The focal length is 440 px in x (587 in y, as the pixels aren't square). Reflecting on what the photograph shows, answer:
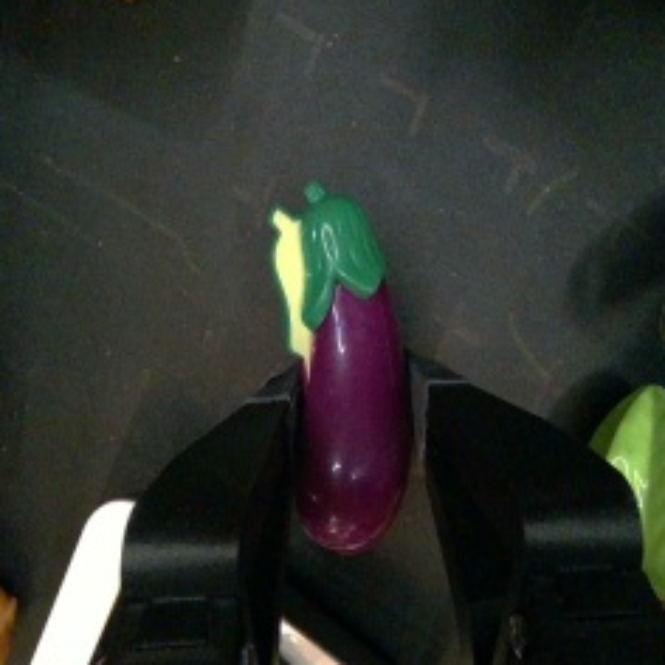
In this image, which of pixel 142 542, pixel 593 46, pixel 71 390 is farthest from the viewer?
pixel 71 390

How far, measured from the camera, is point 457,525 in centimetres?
11.1

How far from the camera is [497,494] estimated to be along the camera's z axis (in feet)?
0.27

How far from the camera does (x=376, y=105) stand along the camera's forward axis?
0.15 metres

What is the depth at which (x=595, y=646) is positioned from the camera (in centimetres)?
6.4

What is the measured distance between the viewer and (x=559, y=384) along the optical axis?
0.16 meters

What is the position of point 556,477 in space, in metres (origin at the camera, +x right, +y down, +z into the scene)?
(0.039, 0.019, 0.076)

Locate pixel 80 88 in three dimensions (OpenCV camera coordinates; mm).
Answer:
(-97, -71, 168)

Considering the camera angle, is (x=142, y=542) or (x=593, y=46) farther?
(x=593, y=46)

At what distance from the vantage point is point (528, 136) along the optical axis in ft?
0.49

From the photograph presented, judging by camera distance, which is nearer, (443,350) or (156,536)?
(156,536)

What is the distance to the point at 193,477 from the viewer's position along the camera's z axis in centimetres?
8.2

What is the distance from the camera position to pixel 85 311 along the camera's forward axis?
18.0 centimetres

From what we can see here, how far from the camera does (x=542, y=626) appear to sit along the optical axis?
0.07 metres

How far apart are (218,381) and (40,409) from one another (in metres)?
0.08

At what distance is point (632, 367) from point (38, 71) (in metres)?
0.24

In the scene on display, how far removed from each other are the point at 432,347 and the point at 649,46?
0.331ft

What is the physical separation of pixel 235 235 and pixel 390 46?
0.07 m

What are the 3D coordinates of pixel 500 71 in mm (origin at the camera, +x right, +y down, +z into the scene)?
(56, -66, 147)

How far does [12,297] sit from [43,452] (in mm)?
51

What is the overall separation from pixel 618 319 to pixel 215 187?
14.8 centimetres

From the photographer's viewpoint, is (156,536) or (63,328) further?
(63,328)

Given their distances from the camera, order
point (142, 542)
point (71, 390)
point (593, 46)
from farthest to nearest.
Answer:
point (71, 390)
point (593, 46)
point (142, 542)
